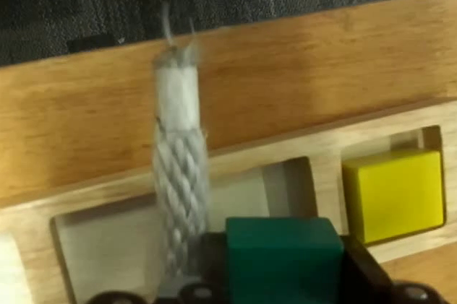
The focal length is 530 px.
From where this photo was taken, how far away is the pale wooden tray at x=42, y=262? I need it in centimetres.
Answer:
17.3 centimetres
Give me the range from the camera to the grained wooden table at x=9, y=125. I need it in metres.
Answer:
0.170 metres
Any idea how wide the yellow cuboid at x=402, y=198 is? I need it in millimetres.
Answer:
36 millimetres
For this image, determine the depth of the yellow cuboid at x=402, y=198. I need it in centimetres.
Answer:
18.9 centimetres
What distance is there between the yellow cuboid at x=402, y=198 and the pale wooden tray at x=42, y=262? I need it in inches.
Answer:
5.0 inches
